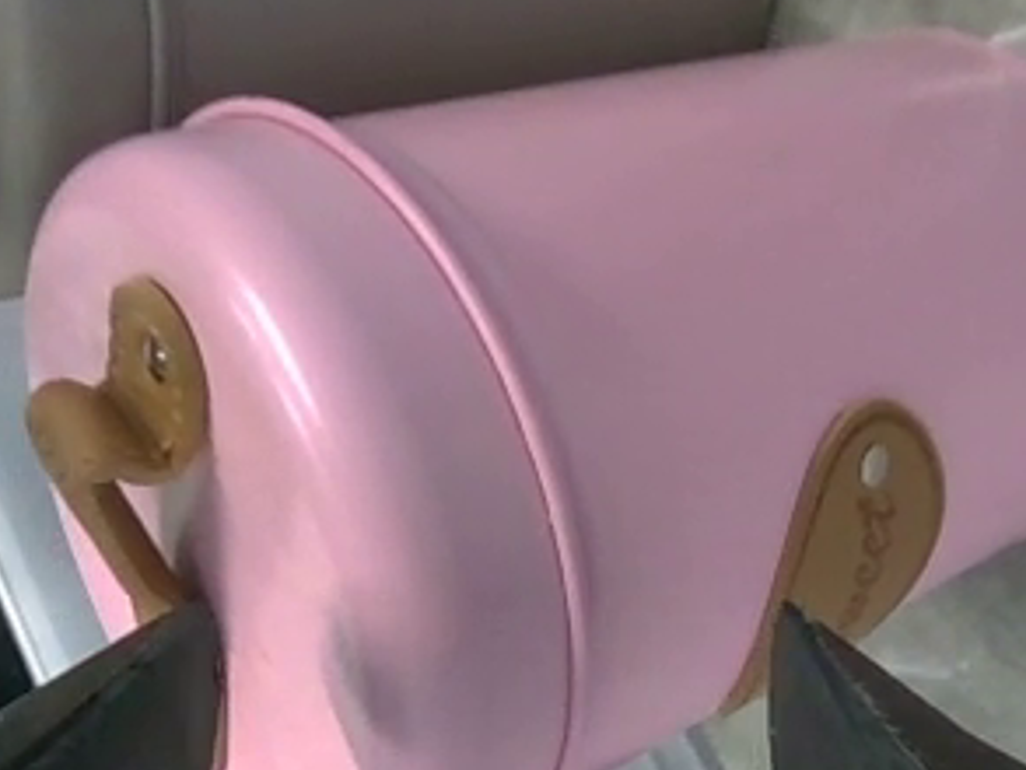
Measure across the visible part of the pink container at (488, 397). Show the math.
Real size: about 8.8 cm
Edge pixels: (493, 99), (737, 698)
Size in the image = sqrt((737 - 493)^2 + (698 - 99)^2) = 647 px
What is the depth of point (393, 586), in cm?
14.7
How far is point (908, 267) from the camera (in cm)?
19.9
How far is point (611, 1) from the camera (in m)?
0.255
